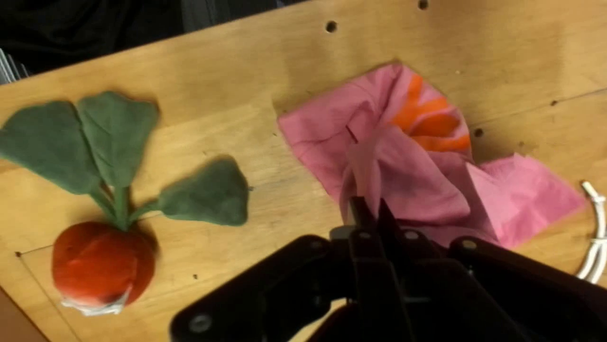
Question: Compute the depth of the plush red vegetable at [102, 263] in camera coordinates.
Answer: 26.9cm

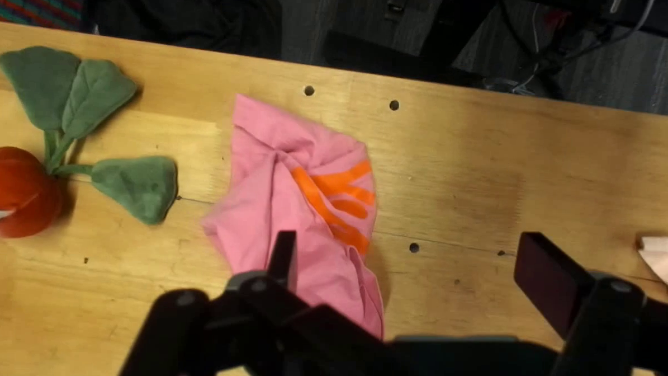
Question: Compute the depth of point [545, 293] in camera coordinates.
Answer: 13.9cm

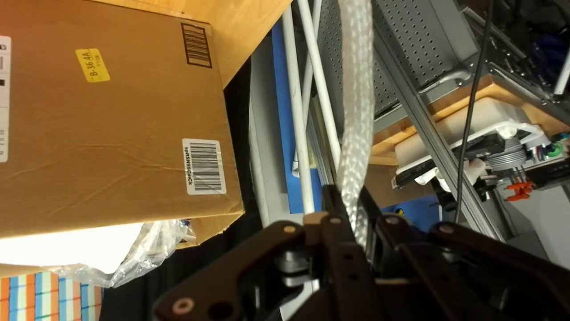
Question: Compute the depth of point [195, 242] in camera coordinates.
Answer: 59.1cm

